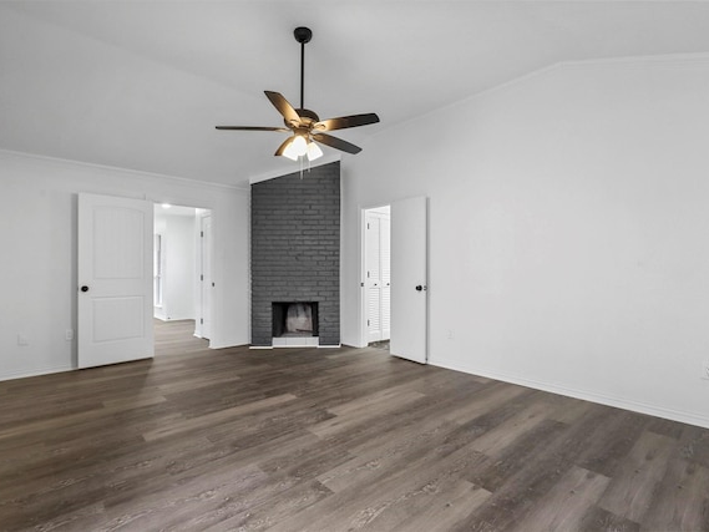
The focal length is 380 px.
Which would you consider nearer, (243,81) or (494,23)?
(494,23)

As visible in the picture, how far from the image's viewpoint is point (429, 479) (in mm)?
2064

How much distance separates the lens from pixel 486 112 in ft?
13.1

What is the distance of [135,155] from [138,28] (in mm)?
2081

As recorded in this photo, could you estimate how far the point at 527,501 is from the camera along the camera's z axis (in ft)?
6.18

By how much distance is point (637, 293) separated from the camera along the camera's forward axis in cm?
310

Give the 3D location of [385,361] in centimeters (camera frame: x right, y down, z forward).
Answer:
(37, 115, 460)

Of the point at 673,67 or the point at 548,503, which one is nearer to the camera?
the point at 548,503

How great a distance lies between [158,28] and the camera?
2.68 m

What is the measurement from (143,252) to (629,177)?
5193 millimetres

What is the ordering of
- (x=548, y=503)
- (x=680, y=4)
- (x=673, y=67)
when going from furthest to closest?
(x=673, y=67)
(x=680, y=4)
(x=548, y=503)

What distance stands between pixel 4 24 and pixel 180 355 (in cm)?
376

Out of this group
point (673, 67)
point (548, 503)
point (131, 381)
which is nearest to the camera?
point (548, 503)

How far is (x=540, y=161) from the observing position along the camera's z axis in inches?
143

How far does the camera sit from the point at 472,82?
373cm

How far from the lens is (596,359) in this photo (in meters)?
3.29

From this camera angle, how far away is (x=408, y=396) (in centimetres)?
337

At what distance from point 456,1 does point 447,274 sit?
2.59 metres

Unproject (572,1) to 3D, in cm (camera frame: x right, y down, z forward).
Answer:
(141, -171, 251)

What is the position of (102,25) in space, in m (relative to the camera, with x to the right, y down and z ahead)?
(-1.76, -1.68, 2.63)

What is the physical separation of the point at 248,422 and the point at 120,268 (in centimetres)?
299

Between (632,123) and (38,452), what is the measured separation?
4.84m

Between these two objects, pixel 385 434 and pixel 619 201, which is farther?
pixel 619 201
